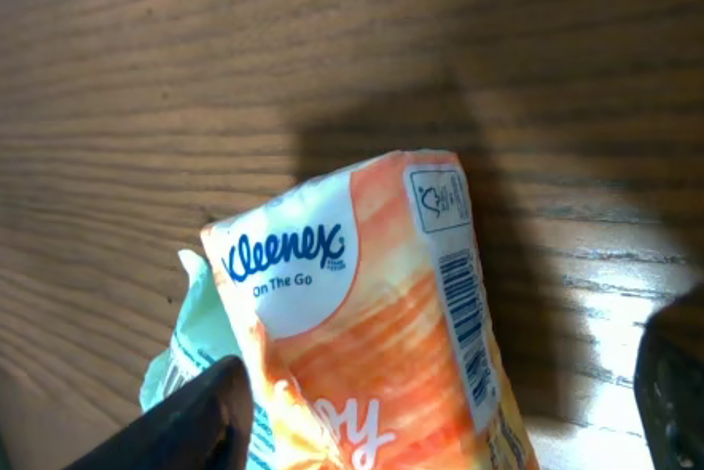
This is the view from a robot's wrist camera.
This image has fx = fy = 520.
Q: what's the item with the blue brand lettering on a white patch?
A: a pack of Kleenex tissues
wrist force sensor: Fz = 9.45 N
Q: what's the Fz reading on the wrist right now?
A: 9.45 N
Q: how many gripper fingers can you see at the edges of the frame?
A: two
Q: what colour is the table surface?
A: brown
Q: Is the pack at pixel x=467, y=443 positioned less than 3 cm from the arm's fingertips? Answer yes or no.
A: Yes
